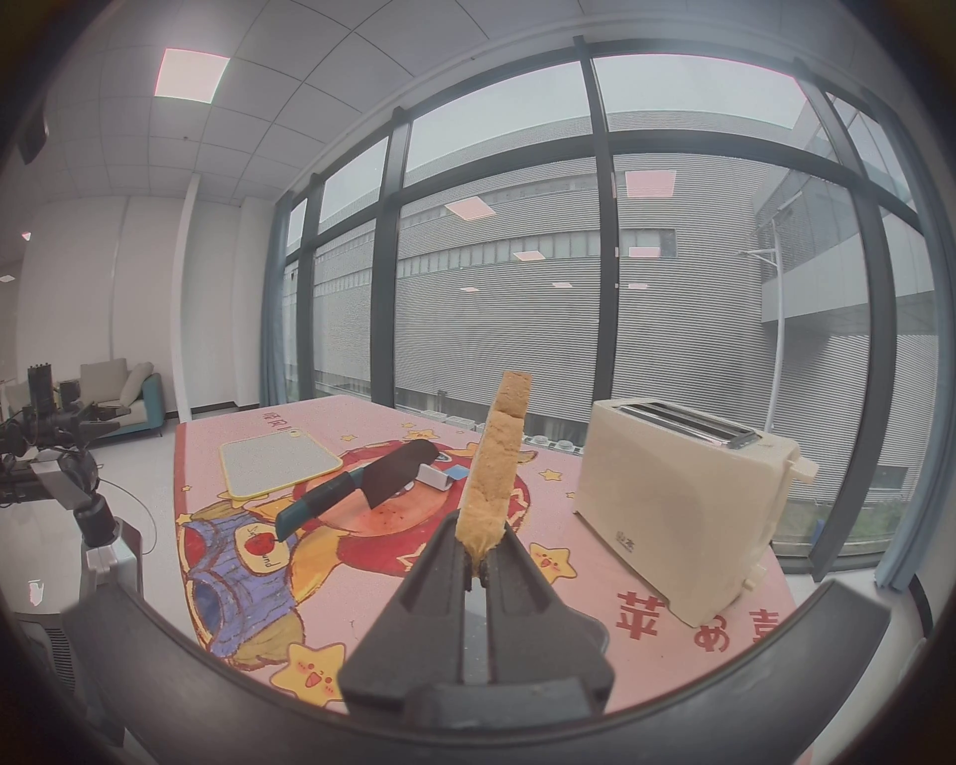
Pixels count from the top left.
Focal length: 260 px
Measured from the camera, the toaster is 17.2cm away.
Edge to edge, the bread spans 1.6cm.
